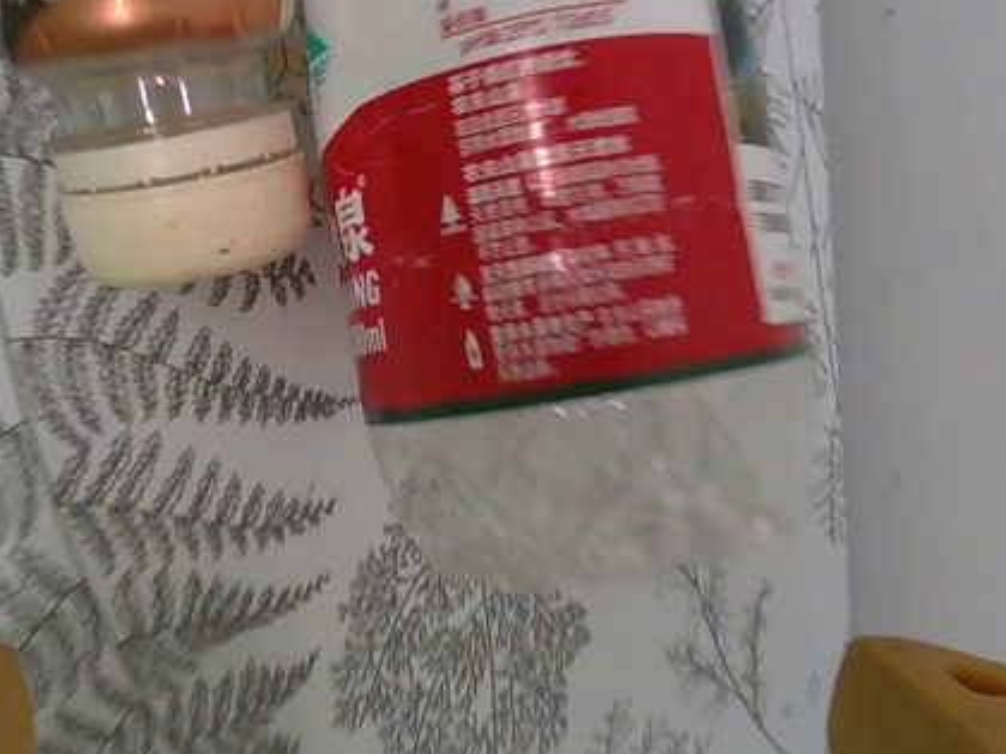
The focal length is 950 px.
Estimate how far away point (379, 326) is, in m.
0.118
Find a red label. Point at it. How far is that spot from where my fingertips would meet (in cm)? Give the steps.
Where the fingertips would meet: at (429, 686), depth: about 9.4 cm
Red label: at (535, 207), depth: about 10.5 cm
Ahead = object depth - fingertip depth = 10.5 - 9.4 = 1.1 cm
Right of the fingertips: about 1.2 cm
Down from the fingertips: about -4.9 cm
Distance = sqrt(ahead^2 + right^2 + down^2) = sqrt(1.1^2 + 1.2^2 + (-4.9)^2) = 5.2 cm
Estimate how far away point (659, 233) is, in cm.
10.5
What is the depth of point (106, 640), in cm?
13.9
